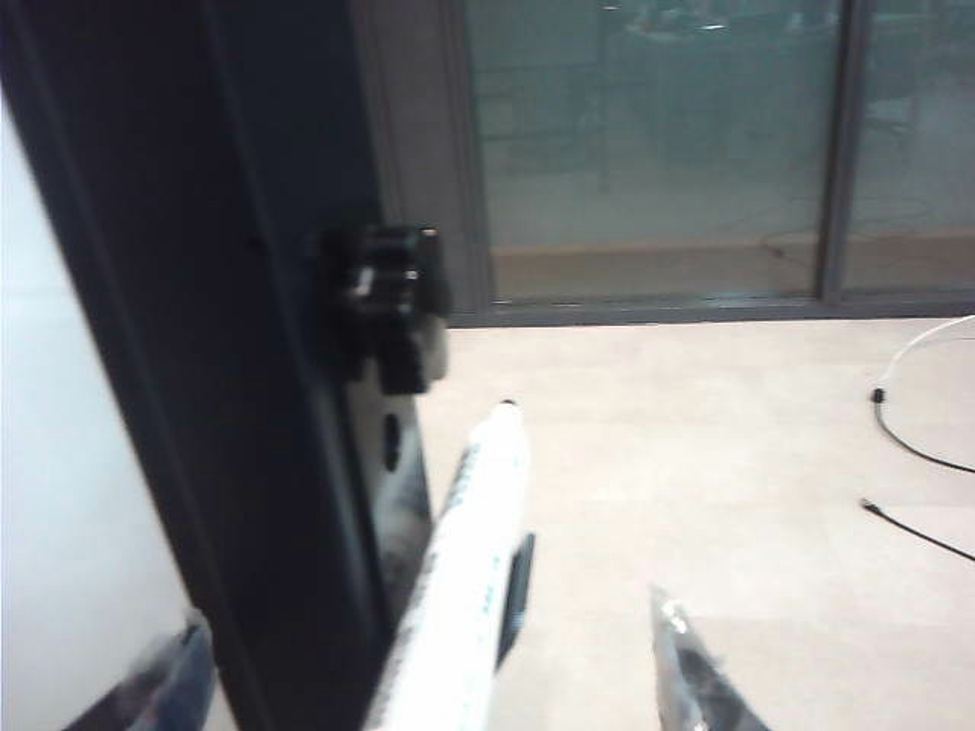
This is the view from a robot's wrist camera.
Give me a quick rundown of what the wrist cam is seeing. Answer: A white marker or pen with a dark tip points up from the bottom of the view, next to a thick dark post with a black knob-like fitting on it. Behind that is a pale floor with a couple of loose cables on the right, and glass panels in dark frames at the back. The gripper's finger tips show at the lower left and lower right.
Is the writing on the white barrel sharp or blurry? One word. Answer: Blurry
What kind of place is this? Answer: It's an indoor space with a pale floor and framed glass panels.
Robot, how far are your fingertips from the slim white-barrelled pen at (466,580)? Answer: 0.014 m
